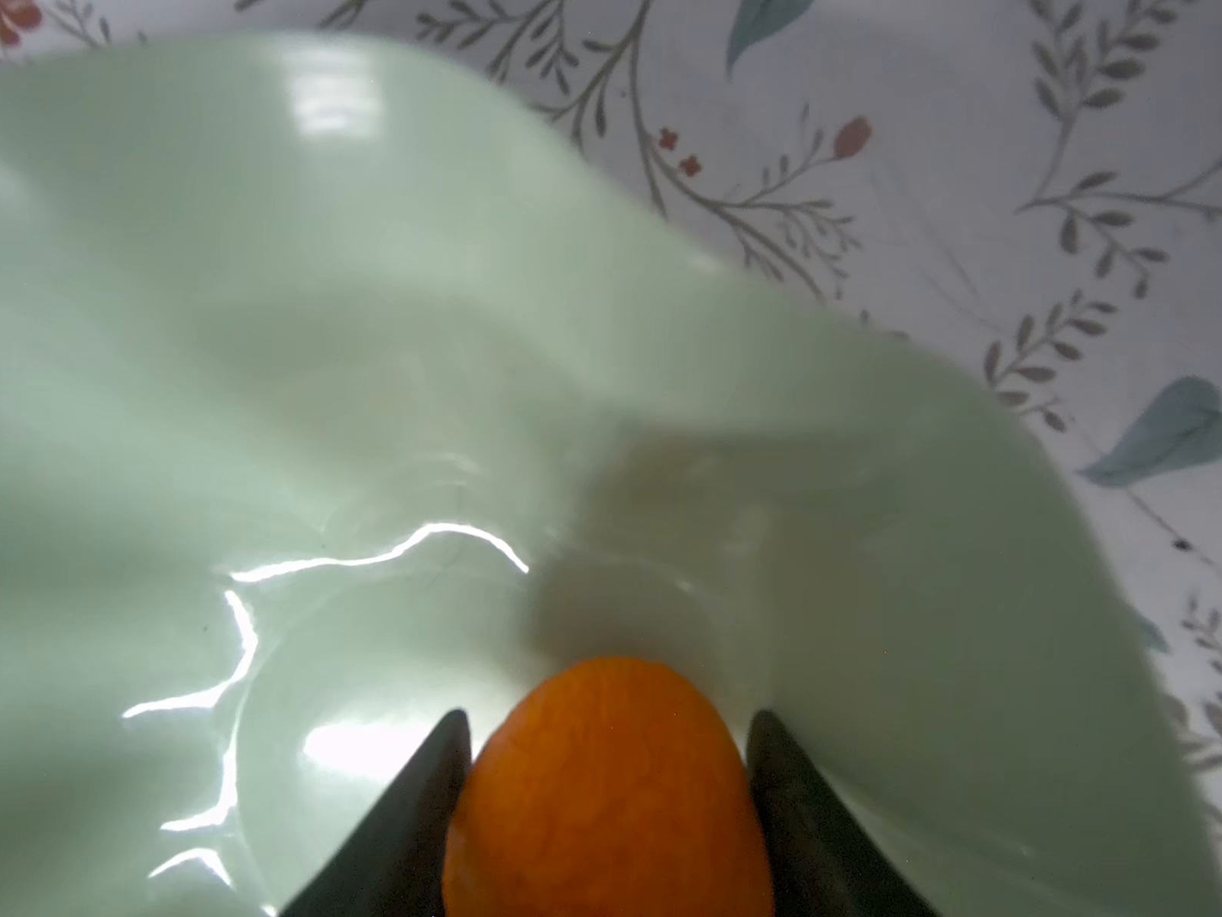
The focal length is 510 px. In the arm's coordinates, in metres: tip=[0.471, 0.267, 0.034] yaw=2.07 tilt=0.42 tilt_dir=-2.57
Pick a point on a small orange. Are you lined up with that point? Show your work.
Small orange: pixel (608, 793)
Spot straight below the gripper: (608, 741)
Error right in the image ≈ 0.001 m
Error up in the image ≈ 0.006 m (measured in the arm's xy plane; from this camera angle, the point appears below the landing spot)
Image right, in the arm's axes = (cos(yaw), sin(yaw)) = (cos(2.07), sin(2.07)) = (-0.479, 0.878)
Image up, in the arm's axes = (-sin(yaw), cos(yaw)) = (-0.878, -0.479)
Move = error right · image right + error up · image up = 0.001 · (-0.479, 0.878) + 0.006 · (-0.878, -0.479) = (-0.006, -0.002) m
Goal = tip + move = (0.471, 0.267) + (-0.006, -0.002) = (0.465, 0.265) m
Distance to move = √((-0.006)² + (-0.002)²) = 0.006 m
Lined up (within 0.02 m)? 0.006 < 0.02, so yes
